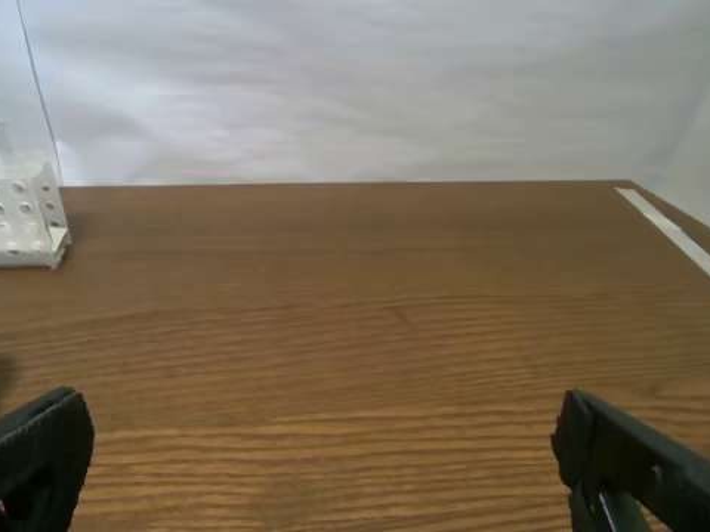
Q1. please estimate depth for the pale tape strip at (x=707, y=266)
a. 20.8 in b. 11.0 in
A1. a

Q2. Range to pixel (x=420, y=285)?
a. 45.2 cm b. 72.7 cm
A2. a

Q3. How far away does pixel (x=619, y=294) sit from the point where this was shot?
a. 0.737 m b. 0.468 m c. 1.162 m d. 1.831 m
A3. b

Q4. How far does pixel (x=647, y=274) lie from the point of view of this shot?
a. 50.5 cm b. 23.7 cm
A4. a

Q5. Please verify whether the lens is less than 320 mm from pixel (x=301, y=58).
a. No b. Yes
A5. a

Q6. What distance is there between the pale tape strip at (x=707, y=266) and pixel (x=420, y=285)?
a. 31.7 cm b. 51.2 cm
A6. a

